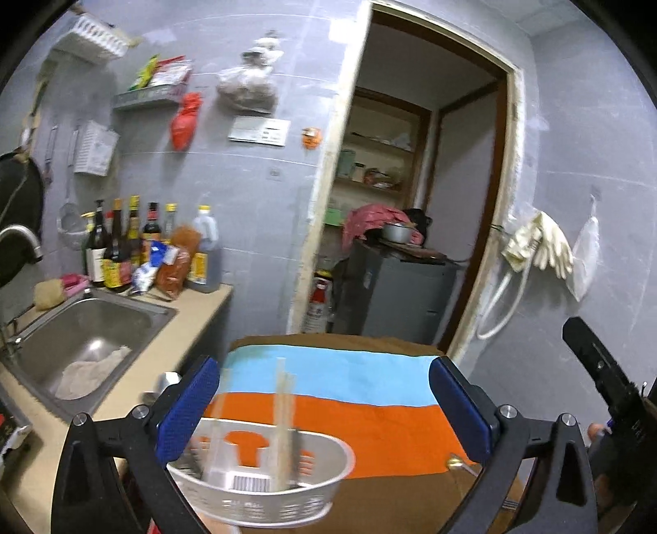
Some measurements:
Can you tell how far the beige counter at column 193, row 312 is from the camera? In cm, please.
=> Roughly 58.1cm
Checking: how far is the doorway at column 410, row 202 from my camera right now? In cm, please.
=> Roughly 190.1cm
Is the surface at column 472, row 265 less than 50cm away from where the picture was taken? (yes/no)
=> No
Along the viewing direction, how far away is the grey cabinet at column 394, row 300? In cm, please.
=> Roughly 125.1cm
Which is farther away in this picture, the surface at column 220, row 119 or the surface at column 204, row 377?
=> The surface at column 220, row 119
